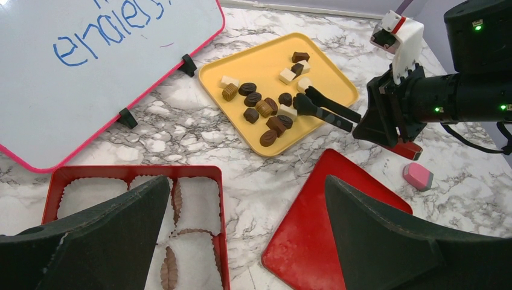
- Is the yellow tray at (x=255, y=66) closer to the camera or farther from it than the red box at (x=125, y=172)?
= farther
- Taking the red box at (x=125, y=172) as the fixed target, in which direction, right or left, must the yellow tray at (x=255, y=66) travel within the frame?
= left
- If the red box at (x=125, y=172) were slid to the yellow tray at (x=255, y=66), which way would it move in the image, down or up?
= up
